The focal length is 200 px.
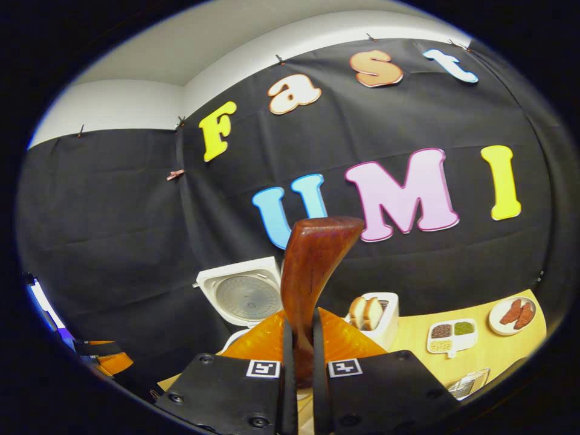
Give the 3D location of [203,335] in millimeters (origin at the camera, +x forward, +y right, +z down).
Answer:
(877, -546, 806)

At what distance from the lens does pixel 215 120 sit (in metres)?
0.86

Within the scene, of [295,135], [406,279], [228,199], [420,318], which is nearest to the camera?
[420,318]

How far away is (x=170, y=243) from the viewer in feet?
3.09

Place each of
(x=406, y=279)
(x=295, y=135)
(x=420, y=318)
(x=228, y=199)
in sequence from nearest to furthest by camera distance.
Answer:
1. (x=420, y=318)
2. (x=406, y=279)
3. (x=295, y=135)
4. (x=228, y=199)

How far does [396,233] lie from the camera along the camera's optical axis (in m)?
0.58

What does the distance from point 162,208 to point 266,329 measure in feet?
3.62

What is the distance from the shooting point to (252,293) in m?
0.47

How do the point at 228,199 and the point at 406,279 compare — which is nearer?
the point at 406,279

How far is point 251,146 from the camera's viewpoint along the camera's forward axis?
81.4cm

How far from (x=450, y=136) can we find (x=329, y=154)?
0.47 metres

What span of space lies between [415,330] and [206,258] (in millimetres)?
1008

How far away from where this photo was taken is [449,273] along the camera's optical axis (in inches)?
19.21

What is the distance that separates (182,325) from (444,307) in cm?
133.5

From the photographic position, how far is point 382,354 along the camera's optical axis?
0.06 meters

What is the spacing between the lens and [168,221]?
3.115ft

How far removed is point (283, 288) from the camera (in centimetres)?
9.9

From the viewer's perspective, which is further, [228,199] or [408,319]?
[228,199]

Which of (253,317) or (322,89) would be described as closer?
(253,317)

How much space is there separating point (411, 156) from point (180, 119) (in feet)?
4.25

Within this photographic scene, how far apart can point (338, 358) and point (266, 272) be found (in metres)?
0.40

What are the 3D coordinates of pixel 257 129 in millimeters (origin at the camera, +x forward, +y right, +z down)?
(792, -156, -458)

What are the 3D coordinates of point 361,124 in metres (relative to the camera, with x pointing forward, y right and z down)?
(0.579, 0.250, -0.382)
